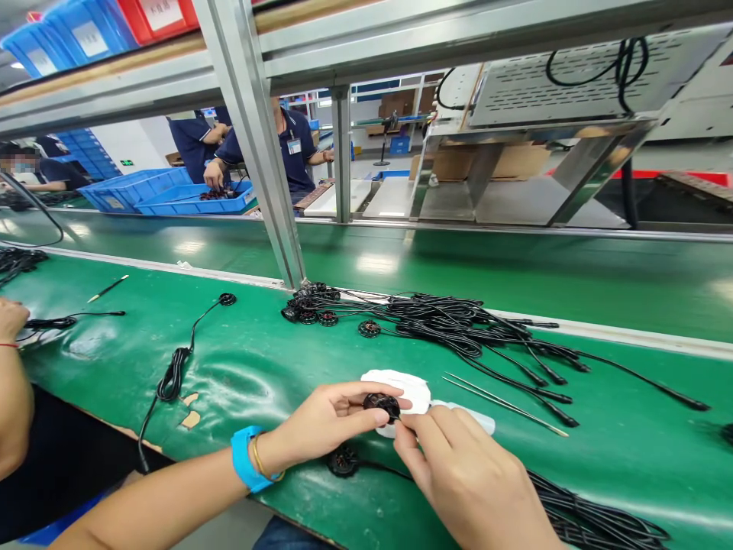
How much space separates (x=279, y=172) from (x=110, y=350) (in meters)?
0.554

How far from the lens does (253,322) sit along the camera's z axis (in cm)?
45.4

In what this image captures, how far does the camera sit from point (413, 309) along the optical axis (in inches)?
18.59

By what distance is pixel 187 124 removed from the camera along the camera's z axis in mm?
1201

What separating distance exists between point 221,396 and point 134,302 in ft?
1.362

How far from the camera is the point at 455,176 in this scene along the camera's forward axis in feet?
4.031

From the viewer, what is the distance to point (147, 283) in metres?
0.539

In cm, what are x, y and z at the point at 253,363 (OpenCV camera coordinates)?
(-19.1, 20.4, 37.7)

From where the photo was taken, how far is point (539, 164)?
1.260 metres

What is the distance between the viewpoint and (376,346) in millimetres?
435

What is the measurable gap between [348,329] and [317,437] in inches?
9.34

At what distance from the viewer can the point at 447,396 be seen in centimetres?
37.7

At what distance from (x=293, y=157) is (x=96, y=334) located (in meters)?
1.277

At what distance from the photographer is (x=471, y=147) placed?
1.172m

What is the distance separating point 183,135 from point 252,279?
1.604 metres

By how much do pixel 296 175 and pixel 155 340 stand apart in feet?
4.169

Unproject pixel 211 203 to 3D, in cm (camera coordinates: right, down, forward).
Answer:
(-67.8, -42.3, 92.9)

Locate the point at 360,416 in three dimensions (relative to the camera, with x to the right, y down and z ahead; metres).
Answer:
(-0.008, 0.190, 0.250)
